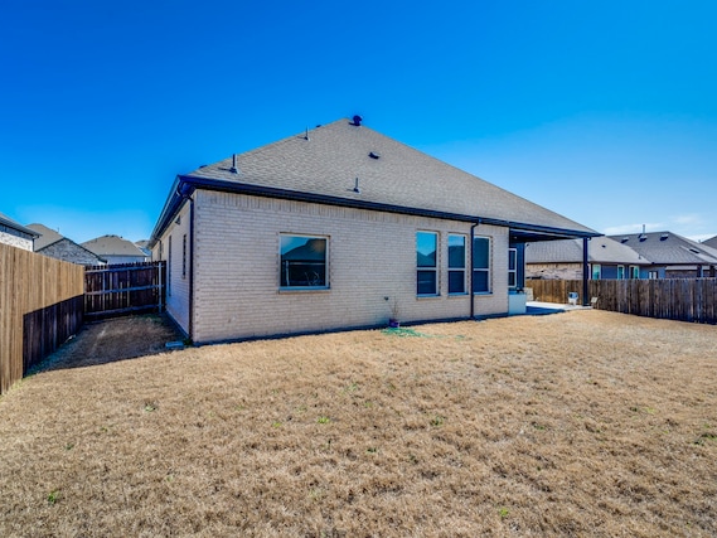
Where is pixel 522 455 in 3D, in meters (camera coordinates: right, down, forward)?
(1.47, 1.67, 2.90)

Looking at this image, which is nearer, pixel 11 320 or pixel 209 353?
pixel 11 320

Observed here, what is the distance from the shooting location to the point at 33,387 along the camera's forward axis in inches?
179

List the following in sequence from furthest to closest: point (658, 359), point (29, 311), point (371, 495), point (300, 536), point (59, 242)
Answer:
1. point (59, 242)
2. point (658, 359)
3. point (29, 311)
4. point (371, 495)
5. point (300, 536)

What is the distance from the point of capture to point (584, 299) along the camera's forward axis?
50.4 ft

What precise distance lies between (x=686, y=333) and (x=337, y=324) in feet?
33.6

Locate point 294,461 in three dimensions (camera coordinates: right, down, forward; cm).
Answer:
(-54, 164, 279)

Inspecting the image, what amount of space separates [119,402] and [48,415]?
622mm

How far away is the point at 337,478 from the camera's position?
8.40 ft

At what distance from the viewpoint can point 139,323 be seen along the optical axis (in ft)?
33.3

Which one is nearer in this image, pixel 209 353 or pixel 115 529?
pixel 115 529

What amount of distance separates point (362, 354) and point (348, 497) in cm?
393

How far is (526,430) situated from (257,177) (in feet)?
23.1

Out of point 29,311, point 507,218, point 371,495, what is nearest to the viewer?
point 371,495

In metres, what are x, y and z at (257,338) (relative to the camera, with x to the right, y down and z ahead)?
(-2.30, 1.59, 7.55)

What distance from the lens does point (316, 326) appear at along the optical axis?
8.34 metres

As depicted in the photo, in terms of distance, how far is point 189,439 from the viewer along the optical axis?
10.3 ft

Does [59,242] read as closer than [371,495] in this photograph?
No

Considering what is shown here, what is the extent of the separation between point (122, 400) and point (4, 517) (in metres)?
2.10

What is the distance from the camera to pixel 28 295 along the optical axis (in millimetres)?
5211

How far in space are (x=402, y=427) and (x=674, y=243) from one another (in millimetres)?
38924

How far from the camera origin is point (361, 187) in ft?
31.0

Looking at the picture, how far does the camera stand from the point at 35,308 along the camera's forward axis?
5552mm
